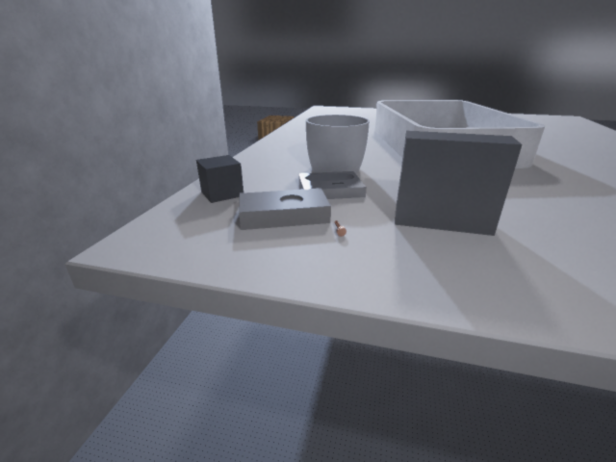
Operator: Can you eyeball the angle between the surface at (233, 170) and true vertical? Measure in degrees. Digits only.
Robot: 0
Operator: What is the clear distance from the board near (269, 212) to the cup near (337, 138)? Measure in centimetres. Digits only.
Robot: 9
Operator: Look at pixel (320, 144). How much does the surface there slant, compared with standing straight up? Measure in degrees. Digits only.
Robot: 4
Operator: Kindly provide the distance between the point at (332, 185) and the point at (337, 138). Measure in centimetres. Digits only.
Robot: 7
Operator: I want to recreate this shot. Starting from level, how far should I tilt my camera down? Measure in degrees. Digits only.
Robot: 29
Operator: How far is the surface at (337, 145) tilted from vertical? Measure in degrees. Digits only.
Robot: 4
